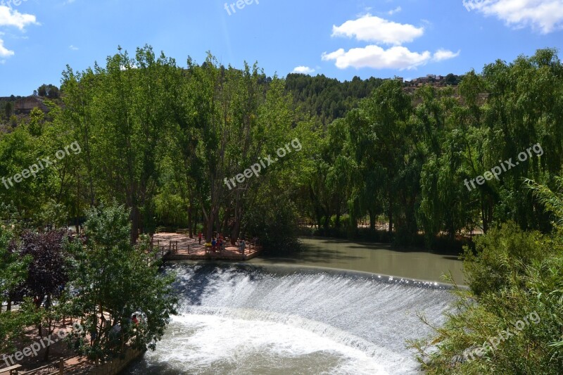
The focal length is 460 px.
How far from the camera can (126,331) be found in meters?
14.8

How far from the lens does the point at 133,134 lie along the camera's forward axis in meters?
30.8

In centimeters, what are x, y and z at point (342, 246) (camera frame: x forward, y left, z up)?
(3600, -477, -463)

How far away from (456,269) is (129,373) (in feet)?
57.6

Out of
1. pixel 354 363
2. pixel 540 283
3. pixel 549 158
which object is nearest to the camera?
pixel 540 283

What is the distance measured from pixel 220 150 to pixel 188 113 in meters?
3.22

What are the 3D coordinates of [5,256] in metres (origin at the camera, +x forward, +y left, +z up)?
(13.64, 8.18, -2.05)

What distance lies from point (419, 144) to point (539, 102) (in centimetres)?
1152

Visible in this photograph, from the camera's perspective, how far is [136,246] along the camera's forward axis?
1653 cm

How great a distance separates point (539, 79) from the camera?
80.0 ft

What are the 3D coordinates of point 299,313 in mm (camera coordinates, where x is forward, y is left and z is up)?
(21000, -820, -5757)

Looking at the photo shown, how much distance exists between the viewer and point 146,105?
100 feet

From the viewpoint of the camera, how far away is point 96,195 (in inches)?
1479

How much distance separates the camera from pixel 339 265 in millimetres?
27062

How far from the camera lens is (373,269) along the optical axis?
83.2ft

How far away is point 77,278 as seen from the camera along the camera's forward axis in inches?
564

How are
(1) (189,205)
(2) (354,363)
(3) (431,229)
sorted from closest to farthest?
(2) (354,363)
(3) (431,229)
(1) (189,205)

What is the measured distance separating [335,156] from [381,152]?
5.51 meters

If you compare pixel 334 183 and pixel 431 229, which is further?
pixel 334 183

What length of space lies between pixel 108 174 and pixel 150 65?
26.5ft

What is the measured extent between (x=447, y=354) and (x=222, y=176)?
82.3 feet

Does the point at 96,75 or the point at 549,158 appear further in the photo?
the point at 96,75

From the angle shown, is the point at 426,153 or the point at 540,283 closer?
the point at 540,283
